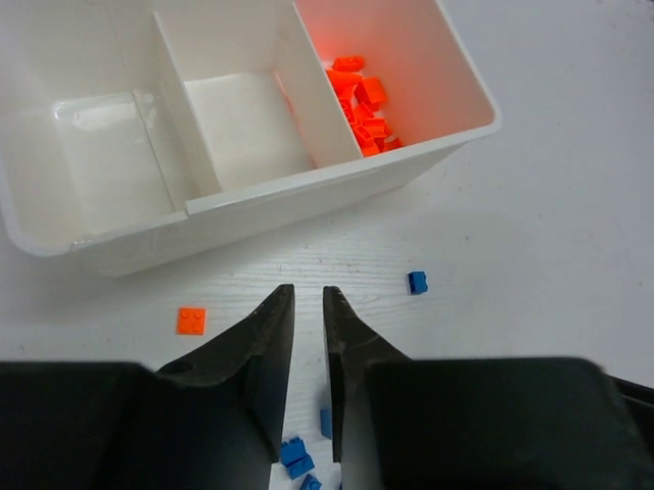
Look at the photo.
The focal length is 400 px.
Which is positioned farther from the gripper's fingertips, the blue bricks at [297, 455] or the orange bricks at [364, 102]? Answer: The orange bricks
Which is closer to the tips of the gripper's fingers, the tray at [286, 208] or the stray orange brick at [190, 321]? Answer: The tray
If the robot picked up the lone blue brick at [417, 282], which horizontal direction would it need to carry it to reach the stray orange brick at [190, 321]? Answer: Left
